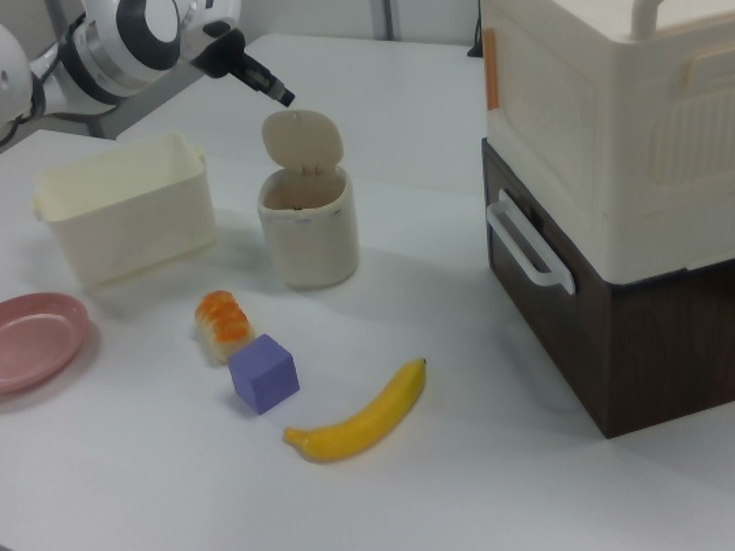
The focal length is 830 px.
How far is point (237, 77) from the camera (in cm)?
111.7
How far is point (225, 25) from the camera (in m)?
1.01
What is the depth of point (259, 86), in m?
1.10
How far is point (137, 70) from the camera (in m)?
0.92
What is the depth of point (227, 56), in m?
1.07
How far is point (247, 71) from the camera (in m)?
1.10
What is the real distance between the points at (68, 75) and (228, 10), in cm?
20.3
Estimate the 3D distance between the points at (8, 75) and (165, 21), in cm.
24.7
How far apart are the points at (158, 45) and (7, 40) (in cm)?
20.7
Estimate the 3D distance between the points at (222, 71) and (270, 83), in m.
0.06
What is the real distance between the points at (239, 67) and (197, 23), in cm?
9.8
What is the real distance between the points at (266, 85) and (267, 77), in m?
0.01
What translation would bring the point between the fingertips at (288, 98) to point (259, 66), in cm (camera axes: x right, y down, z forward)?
-3.2, -3.3, -7.4
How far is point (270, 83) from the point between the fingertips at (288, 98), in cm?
10.2
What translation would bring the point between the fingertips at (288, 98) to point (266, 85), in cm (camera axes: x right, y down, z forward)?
-1.9, -0.2, -10.5
